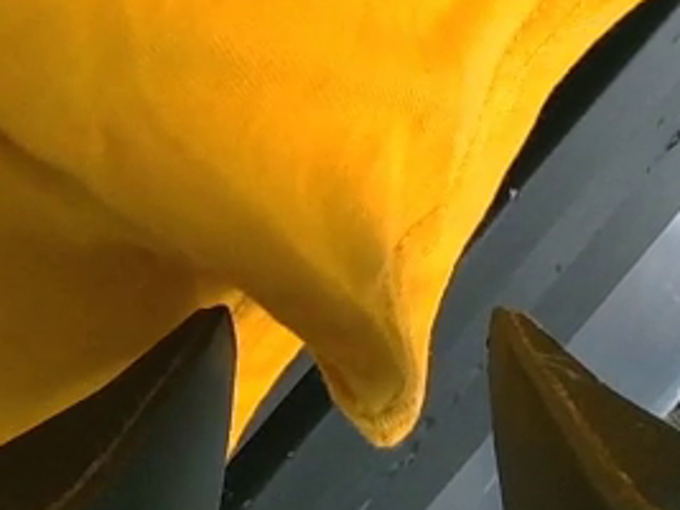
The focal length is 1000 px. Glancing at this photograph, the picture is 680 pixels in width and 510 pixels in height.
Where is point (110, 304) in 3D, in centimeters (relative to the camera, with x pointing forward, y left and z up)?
(13.9, 3.2, -0.7)

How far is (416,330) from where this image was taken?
15.3cm

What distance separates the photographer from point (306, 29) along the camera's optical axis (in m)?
0.120

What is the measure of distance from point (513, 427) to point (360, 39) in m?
0.052

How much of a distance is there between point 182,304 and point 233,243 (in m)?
0.029

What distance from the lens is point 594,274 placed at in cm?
32.2

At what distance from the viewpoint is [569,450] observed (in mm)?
92

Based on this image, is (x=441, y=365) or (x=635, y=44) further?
(x=441, y=365)

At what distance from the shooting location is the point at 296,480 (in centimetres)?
24.8

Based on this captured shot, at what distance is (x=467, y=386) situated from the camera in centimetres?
29.7

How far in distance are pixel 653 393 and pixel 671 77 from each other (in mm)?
367

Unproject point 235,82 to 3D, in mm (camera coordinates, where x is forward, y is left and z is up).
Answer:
(113, 12, 19)

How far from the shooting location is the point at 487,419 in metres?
0.336

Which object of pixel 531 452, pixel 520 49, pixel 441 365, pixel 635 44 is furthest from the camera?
pixel 441 365

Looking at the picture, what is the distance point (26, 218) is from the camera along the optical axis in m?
0.117

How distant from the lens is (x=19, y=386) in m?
0.137

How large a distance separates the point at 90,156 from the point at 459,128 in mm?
63

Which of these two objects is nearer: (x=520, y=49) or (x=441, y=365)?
(x=520, y=49)

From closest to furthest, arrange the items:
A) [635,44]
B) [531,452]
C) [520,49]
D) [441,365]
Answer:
1. [531,452]
2. [520,49]
3. [635,44]
4. [441,365]

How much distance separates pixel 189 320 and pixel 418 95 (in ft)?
0.144

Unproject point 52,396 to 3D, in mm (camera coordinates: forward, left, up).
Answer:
(143, 41, -20)
